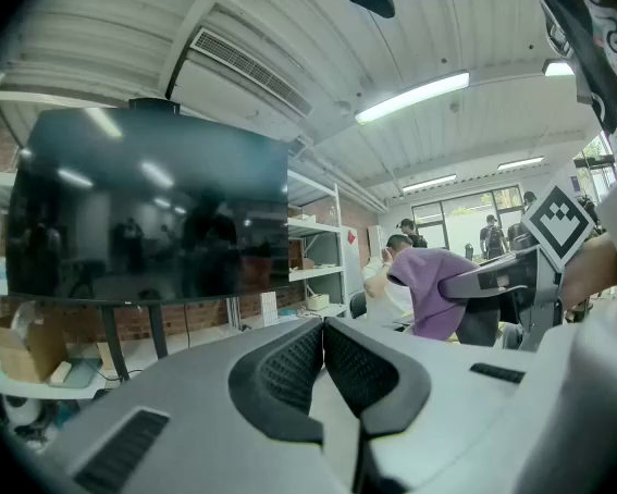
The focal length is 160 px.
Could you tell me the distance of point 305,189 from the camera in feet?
5.64

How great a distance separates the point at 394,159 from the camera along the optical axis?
111.25 inches

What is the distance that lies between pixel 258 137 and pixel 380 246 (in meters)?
4.23

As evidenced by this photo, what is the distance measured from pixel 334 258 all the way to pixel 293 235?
1.946 feet

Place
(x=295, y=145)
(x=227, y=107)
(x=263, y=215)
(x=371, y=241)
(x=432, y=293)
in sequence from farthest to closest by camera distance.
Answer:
(x=371, y=241)
(x=295, y=145)
(x=227, y=107)
(x=263, y=215)
(x=432, y=293)

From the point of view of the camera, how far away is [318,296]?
5.603ft

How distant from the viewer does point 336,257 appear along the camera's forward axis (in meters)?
2.00

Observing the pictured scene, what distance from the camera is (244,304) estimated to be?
1711 millimetres

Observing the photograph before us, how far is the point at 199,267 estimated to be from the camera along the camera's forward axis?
54.7cm

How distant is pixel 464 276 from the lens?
0.14 m

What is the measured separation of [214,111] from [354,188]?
115.54 inches

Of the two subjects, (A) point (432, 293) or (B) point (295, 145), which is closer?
(A) point (432, 293)

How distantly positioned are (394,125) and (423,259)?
277.5 cm

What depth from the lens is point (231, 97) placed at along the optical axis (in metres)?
1.11

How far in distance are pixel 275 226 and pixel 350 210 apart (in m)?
3.57

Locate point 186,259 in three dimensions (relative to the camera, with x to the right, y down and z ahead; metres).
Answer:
(-0.435, 0.049, 0.521)

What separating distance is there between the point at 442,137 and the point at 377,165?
4.617 ft

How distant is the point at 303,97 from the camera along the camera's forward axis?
1293 millimetres

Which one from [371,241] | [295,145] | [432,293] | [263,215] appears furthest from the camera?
[371,241]

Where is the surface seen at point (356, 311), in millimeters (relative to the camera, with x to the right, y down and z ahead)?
(422, 588, 1393)

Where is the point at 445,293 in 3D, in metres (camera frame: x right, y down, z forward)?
(0.168, 0.060, 0.162)

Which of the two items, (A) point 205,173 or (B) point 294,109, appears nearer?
(A) point 205,173

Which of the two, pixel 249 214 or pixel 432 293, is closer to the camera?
pixel 432 293
